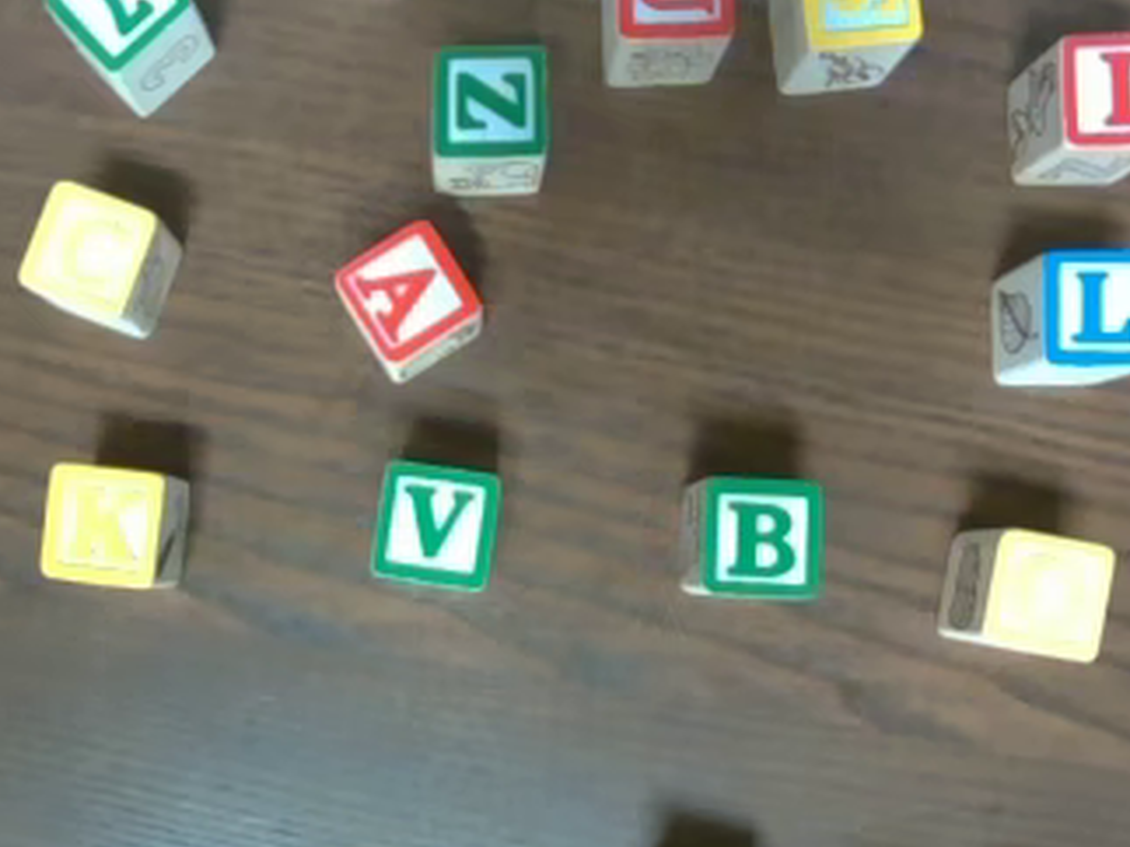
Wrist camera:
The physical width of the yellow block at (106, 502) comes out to 30 millimetres.
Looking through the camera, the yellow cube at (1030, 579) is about 288 millimetres away.
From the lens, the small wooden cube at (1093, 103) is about 291 millimetres away.
